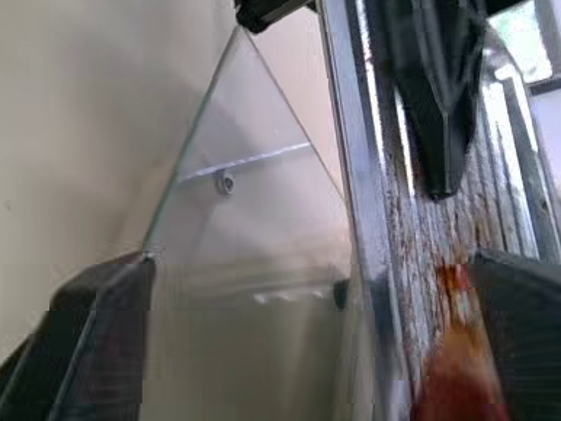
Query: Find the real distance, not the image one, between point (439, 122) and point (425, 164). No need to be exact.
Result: approximately 1 centimeter
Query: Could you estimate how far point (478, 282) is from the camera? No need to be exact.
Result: approximately 10 centimeters
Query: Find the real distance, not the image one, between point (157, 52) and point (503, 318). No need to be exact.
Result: approximately 22 centimeters
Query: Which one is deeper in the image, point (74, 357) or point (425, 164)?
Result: point (425, 164)
